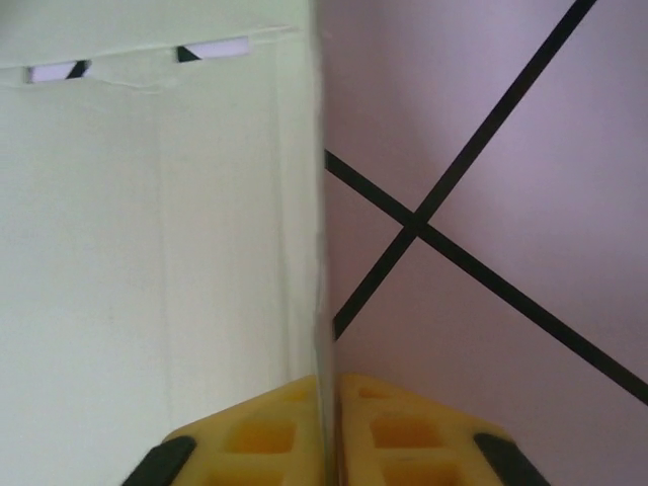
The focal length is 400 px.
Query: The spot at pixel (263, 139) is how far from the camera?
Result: Somewhere near 10.2 centimeters.
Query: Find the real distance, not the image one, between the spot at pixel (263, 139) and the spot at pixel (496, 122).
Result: approx 5.7 centimeters
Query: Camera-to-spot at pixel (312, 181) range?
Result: Somewhere near 10.1 centimeters.
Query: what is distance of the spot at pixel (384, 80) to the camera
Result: Somewhere near 9.9 centimeters.
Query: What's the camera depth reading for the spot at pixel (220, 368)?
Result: Maybe 10.3 centimeters.
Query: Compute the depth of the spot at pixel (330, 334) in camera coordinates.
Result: Somewhere near 10.0 centimeters.
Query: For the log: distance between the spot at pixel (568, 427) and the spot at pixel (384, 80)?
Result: Best guess: 9.4 centimeters.
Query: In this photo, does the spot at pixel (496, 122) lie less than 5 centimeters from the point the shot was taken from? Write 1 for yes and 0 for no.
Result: 0
